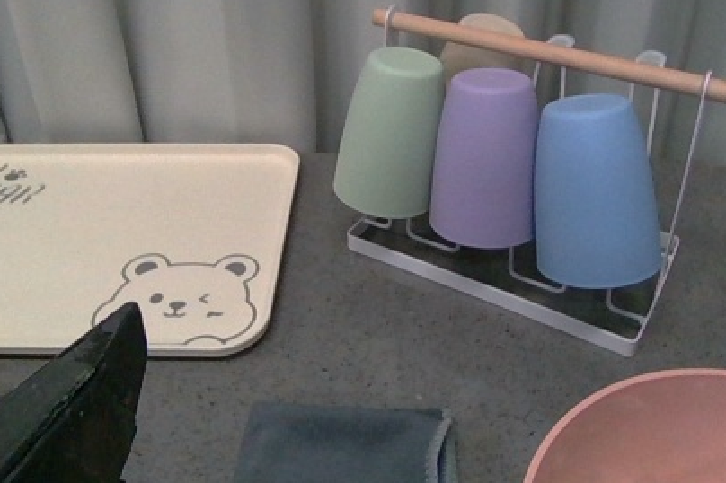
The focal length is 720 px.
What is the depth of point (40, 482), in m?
0.073
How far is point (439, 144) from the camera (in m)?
0.485
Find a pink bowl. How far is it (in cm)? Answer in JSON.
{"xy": [674, 430], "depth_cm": 34.0}
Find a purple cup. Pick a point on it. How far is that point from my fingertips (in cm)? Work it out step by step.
Where the fingertips would meet: pixel (421, 321), depth ≈ 10.0 cm
Purple cup: pixel (486, 135), depth ≈ 45.5 cm
Ahead = object depth - fingertip depth = 45.5 - 10.0 = 35.5 cm
Right of the fingertips ≈ 6.8 cm
Down from the fingertips ≈ -3.9 cm
Distance = √(ahead² + right² + down²) = √(35.5² + 6.8² + (-3.9)²) = 36.4 cm
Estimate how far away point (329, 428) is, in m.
0.406
